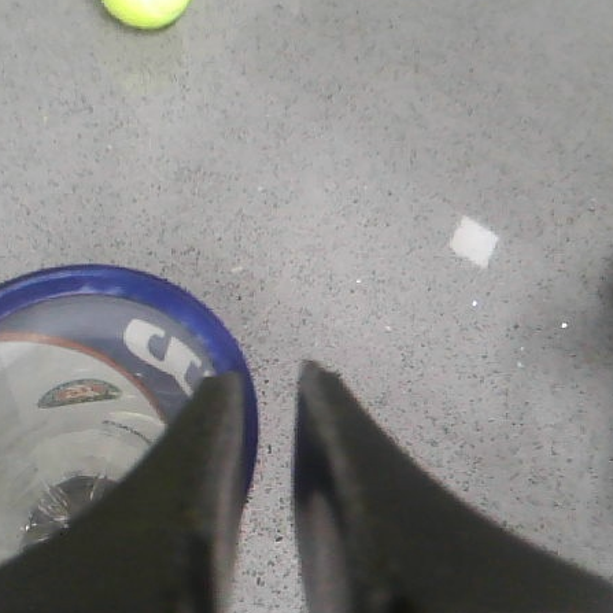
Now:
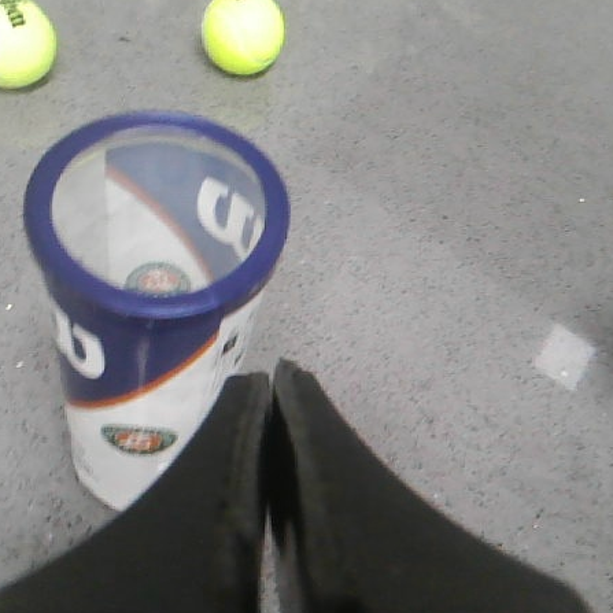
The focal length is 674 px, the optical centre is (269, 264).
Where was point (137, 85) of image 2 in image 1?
[21, 52]
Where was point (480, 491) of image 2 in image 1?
hidden
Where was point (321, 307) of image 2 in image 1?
[265, 322]
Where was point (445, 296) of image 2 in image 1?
[395, 290]
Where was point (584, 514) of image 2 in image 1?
[545, 520]
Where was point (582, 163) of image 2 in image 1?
[527, 111]
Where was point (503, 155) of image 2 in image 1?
[447, 108]
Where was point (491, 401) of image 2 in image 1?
[449, 407]
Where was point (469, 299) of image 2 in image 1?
[421, 290]
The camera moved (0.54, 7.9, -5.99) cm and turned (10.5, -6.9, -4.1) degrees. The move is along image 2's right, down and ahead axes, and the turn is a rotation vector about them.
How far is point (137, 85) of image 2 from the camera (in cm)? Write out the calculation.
Same point in image 1: (21, 52)
Lens distortion: small
With the camera's turn undone = (21, 52) rotated by (-10.5, 6.9, 4.1) degrees = (128, 174)
Parallax in y = 174 − 85 = 89 px
Pixels from centre = 174 − 264 = -90 px
Depth = (focal length × move down − pixels from centre × move ahead) ÷ parallax = (674 × 7.9 − (-90) × (-5.99)) ÷ 89 = (5324.6 − 539.1) ÷ 89 = 4785.5 ÷ 89 = 53.8 cm
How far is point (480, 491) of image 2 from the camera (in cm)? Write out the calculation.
Same point in image 1: hidden, so can't triangulate
Depth ≈ 38.6 cm
